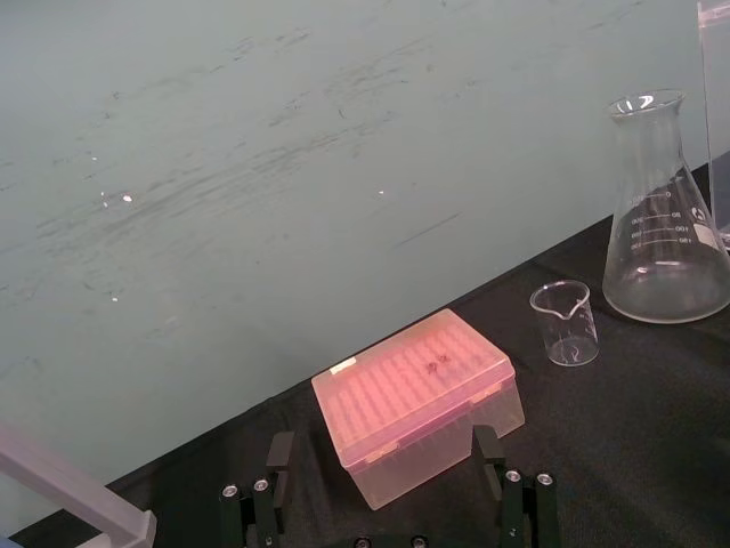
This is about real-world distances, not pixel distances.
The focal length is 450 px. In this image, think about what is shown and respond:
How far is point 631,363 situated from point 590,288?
10.1cm

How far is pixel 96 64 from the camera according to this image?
0.499 metres

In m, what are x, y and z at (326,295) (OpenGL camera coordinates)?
(-0.061, -0.030, -0.660)

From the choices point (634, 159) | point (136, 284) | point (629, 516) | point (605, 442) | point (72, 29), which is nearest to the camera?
point (629, 516)

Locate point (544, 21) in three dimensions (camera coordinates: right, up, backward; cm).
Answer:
(25.2, 36.3, -64.3)

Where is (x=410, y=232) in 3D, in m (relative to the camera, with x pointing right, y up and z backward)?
(0.061, 0.062, -0.670)

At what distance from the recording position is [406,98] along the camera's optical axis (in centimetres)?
61.4

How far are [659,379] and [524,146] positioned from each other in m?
0.495

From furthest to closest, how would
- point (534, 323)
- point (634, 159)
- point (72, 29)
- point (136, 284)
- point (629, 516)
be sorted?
1. point (136, 284)
2. point (72, 29)
3. point (534, 323)
4. point (634, 159)
5. point (629, 516)

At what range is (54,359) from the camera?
22.58 inches

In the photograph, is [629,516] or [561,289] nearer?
[629,516]

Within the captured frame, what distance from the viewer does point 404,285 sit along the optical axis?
0.692 m

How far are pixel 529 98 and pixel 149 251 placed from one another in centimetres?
57.5

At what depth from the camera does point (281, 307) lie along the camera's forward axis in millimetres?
644

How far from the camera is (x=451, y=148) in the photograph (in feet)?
2.145

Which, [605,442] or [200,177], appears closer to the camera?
[605,442]

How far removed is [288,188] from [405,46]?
0.803ft

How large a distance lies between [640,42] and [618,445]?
0.702 meters

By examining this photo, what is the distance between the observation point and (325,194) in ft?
2.024

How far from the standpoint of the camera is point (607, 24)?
0.675 meters

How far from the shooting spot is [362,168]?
62.3 cm

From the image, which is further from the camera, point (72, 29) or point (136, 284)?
point (136, 284)

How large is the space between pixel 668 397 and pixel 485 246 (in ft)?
1.541
